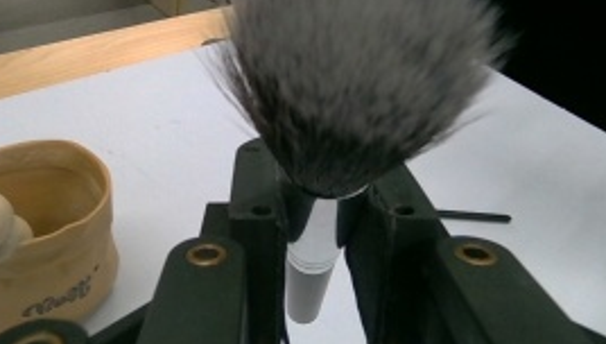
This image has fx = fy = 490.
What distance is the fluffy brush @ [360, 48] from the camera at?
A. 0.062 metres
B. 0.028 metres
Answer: A.
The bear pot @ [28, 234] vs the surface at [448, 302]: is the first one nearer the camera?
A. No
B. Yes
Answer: A.
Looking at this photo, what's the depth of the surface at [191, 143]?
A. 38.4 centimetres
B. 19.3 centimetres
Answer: A.
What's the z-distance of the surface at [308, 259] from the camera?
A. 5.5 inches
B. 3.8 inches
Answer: B.
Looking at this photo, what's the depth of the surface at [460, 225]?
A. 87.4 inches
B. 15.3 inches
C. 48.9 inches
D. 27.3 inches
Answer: B.
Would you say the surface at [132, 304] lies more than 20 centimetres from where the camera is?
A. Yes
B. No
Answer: A.
